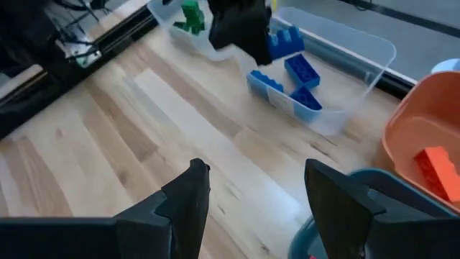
gap fingertips the orange brick seen at (435,165) - 28cm
